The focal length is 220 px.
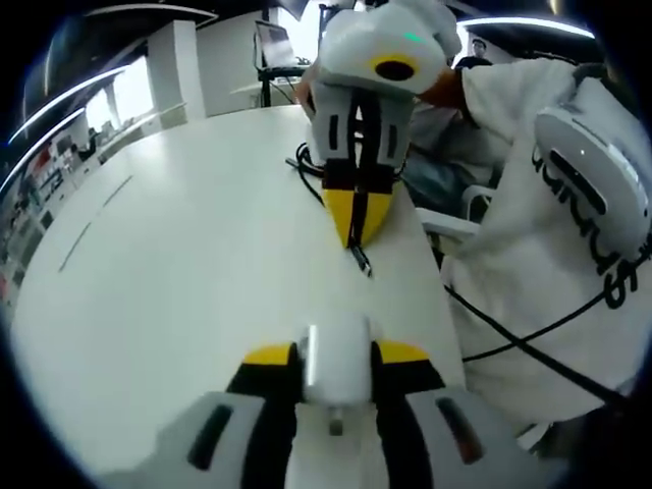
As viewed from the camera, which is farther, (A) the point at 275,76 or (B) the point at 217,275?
(A) the point at 275,76

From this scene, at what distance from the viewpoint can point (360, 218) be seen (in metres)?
0.17

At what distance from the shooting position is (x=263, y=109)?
596mm

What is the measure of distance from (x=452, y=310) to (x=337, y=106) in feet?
1.16

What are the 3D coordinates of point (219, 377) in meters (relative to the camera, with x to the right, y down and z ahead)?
(-0.072, 0.087, 0.106)

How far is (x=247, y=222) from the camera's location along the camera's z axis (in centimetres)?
20.5

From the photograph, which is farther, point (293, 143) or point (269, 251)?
point (293, 143)

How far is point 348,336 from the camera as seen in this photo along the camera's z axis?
9.8cm

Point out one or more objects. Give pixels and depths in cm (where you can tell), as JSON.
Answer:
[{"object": "white charger adapter", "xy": [336, 366], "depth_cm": 8.6}, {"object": "monitor", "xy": [273, 43]}, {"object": "white table", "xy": [183, 254], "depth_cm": 17.6}]

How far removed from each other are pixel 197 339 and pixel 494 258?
381 mm

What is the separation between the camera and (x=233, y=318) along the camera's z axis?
137 millimetres

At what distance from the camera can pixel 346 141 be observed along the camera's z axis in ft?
0.47

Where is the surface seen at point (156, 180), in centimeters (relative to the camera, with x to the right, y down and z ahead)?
(-32.5, -11.7, 29.2)

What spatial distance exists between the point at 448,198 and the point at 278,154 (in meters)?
0.64

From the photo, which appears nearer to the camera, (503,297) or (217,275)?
(217,275)

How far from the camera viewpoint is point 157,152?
0.42 m

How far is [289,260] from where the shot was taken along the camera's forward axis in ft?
0.57

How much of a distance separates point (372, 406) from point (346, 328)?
2.21 inches
